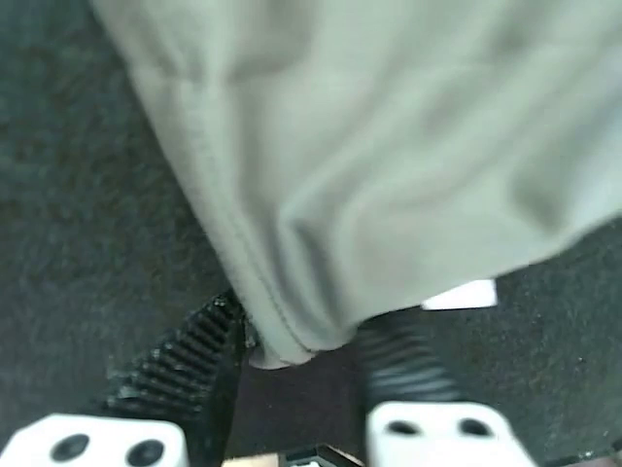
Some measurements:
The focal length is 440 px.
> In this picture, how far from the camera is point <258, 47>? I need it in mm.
97 mm
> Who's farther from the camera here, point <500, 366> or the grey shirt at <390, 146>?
Point <500, 366>
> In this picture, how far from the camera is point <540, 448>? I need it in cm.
17.2 cm
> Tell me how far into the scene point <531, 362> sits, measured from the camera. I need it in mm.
148 mm
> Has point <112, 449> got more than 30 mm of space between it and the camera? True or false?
True
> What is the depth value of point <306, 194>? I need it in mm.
110 mm
